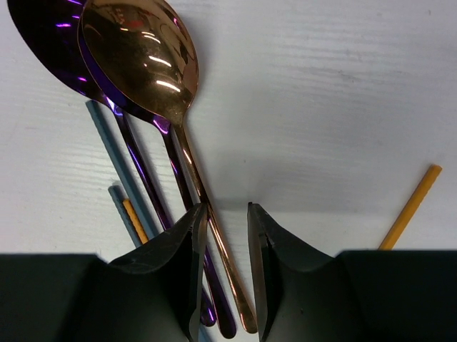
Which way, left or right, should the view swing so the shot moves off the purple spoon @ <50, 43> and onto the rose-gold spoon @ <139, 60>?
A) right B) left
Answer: A)
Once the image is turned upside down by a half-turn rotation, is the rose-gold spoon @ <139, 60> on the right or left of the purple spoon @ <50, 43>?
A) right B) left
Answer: B)
